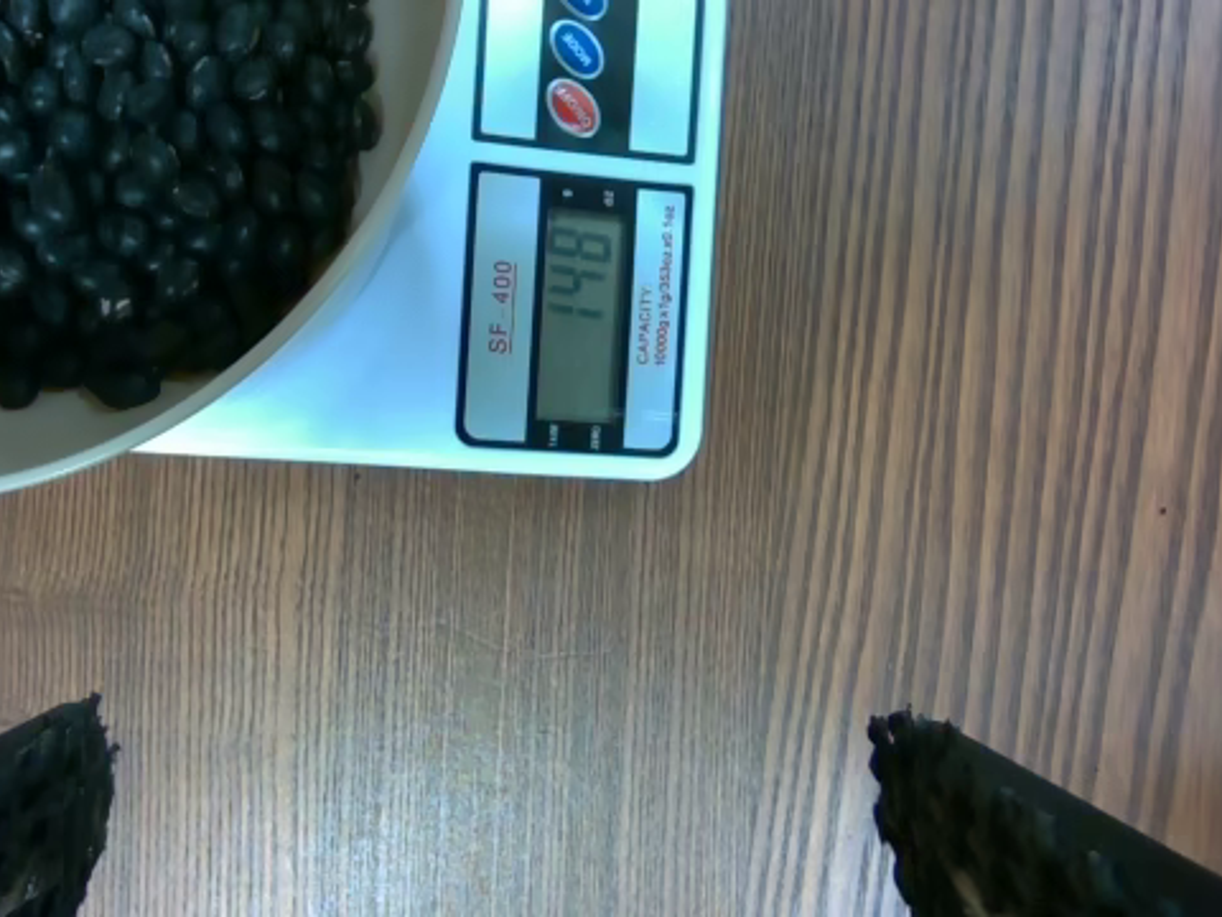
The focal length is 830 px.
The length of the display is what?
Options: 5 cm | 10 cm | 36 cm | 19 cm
5 cm
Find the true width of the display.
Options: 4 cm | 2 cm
2 cm
